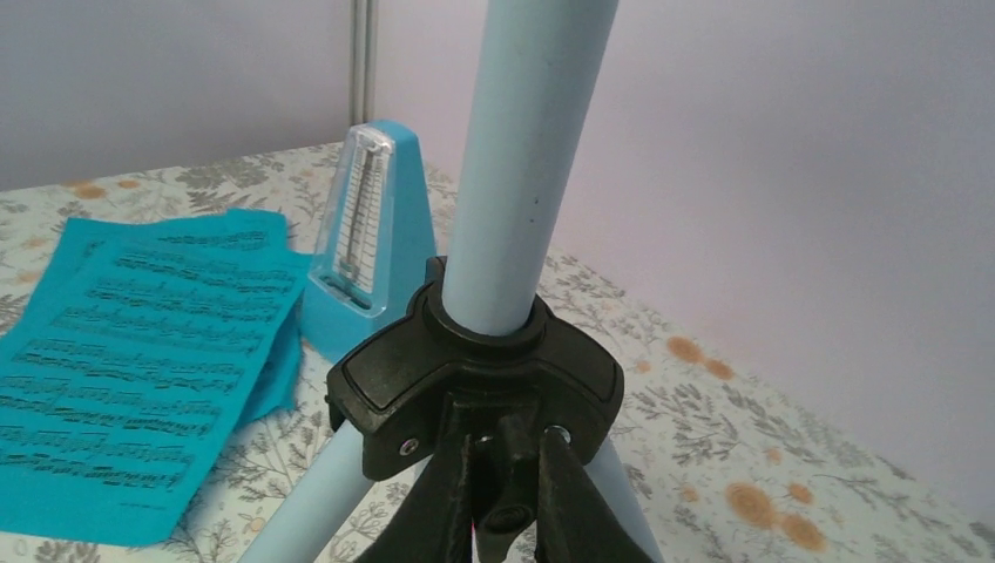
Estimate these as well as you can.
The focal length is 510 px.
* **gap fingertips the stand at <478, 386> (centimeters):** 1.6
